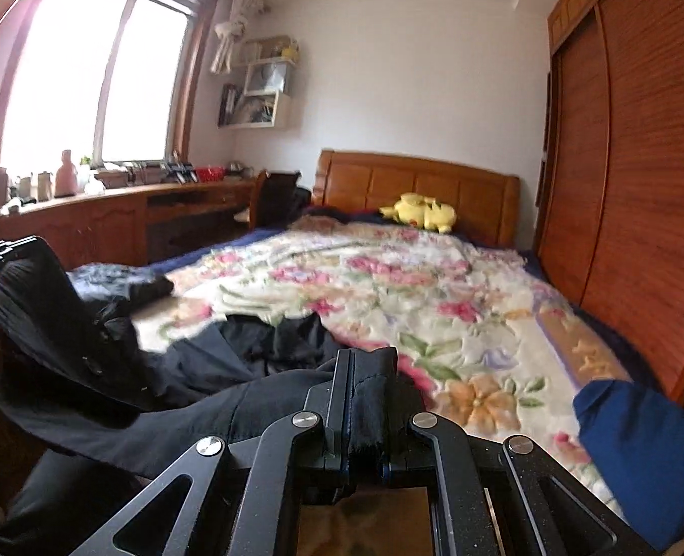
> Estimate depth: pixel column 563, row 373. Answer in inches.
19.8 inches.
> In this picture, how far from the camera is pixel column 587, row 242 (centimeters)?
95.2 centimeters.
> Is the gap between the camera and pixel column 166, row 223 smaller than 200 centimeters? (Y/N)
Y.
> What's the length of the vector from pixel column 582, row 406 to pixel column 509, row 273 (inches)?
34.8 inches.
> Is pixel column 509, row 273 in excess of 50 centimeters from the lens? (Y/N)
Y.
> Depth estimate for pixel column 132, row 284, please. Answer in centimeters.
64.2 centimeters.
